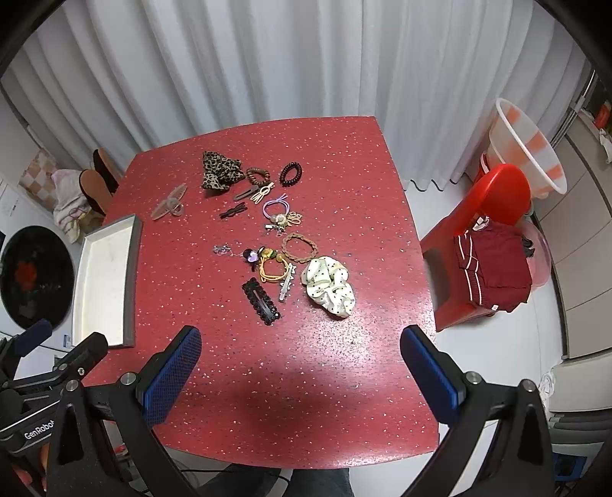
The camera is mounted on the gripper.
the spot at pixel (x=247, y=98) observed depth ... 66.0 centimeters.
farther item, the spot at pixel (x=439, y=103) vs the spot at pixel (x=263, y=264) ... The spot at pixel (x=439, y=103).
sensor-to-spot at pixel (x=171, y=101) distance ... 63.8 centimeters.
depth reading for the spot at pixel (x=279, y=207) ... 43.0 centimeters.
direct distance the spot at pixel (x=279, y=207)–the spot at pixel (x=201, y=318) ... 24.3 centimeters.
